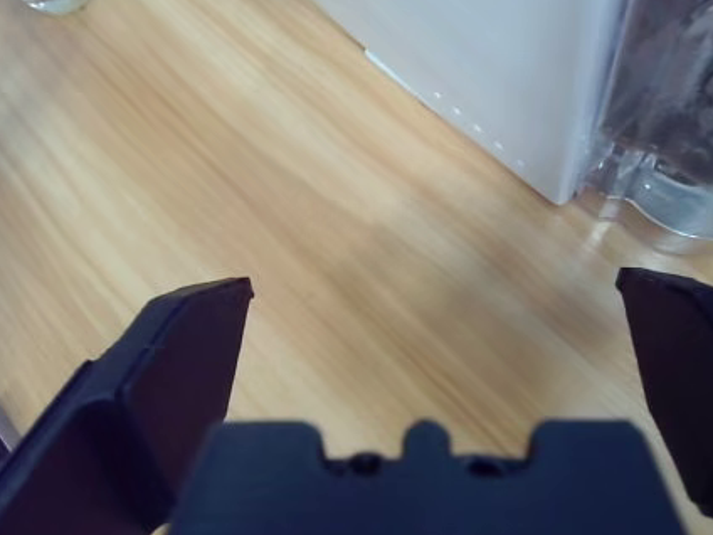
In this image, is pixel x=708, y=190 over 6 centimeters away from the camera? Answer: yes
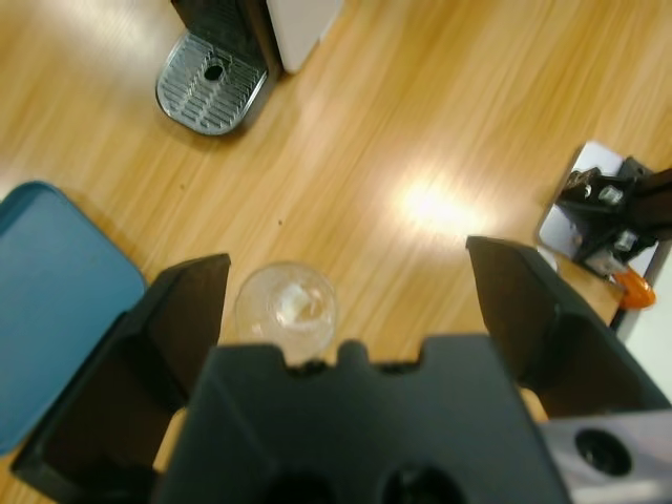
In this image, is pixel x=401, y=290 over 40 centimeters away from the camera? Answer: no
